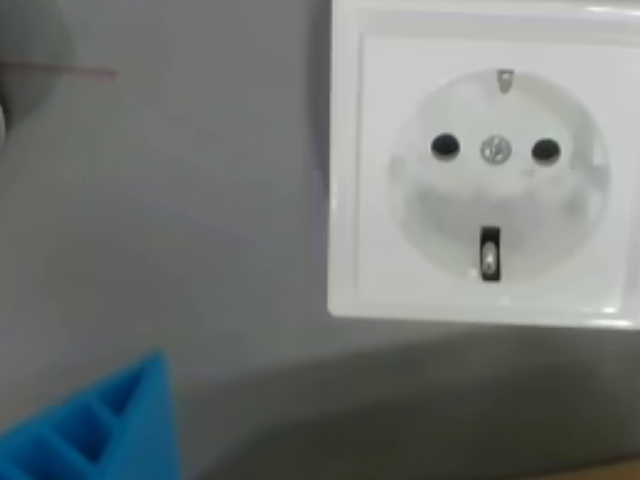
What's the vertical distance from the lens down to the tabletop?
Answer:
Roughly 30.4 cm
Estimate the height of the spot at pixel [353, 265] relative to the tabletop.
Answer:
Roughly 4.9 cm
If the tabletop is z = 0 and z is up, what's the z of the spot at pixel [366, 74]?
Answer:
Roughly 4.8 cm
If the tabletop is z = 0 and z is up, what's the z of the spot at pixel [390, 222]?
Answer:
Roughly 4.9 cm
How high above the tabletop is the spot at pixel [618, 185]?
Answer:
Roughly 4.8 cm
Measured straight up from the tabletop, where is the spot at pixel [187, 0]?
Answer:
Roughly 0.0 cm
